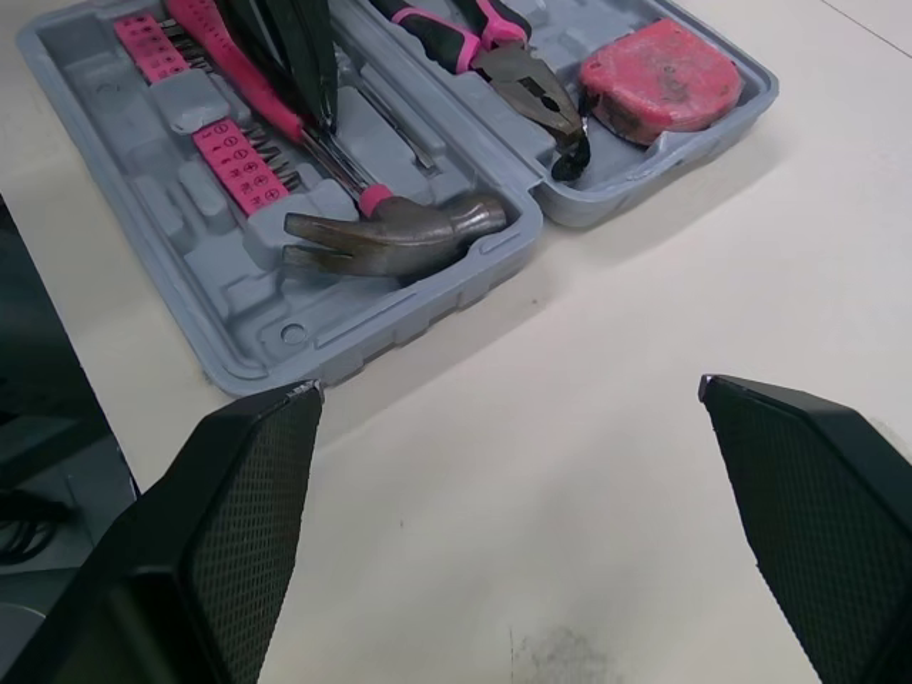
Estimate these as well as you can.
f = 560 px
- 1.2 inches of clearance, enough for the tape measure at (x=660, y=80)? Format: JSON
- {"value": false}
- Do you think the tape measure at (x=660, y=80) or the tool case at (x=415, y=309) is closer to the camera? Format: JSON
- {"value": "tool case"}
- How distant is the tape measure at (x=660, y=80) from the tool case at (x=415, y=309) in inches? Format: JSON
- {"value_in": 5.7}
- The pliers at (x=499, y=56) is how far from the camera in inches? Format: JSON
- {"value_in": 9.4}
